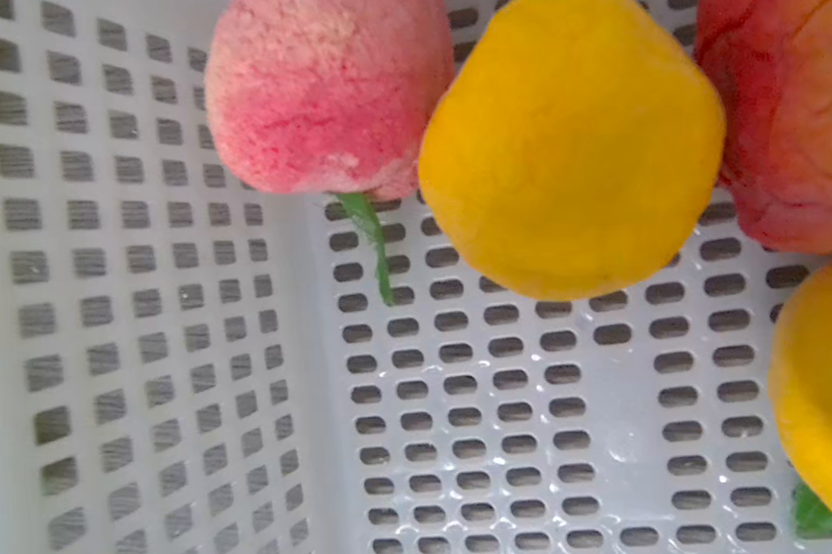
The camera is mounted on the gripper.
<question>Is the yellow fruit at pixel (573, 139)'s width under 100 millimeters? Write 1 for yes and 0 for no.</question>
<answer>1</answer>
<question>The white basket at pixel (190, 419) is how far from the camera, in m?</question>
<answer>Somewhere near 0.158 meters.</answer>
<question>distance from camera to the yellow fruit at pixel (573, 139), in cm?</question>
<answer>11.5 centimeters from the camera.</answer>
